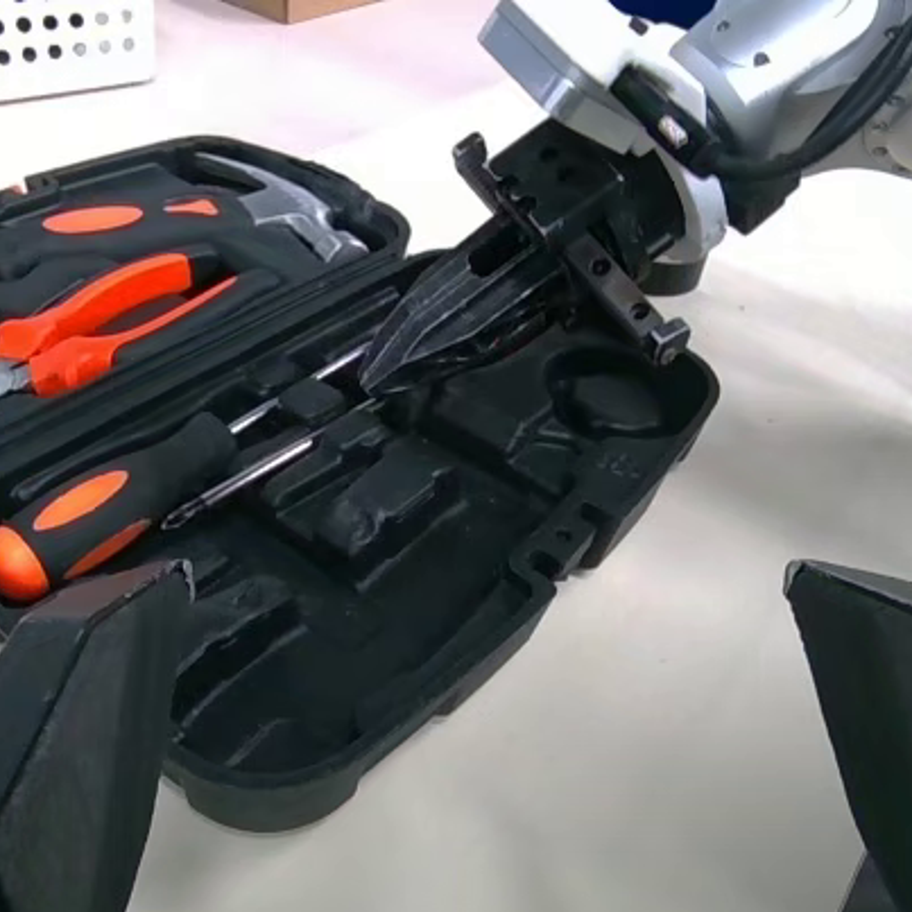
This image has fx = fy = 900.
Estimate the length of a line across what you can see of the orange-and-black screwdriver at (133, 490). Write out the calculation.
True size ≈ 2.2 cm
Opposite edges: (117, 460), (153, 525)
Size in pixels = sqrt((153 - 117)^2 + (525 - 460)^2) = 74 px
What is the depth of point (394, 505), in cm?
26.0
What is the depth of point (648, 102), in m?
0.240
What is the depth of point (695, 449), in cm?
32.7
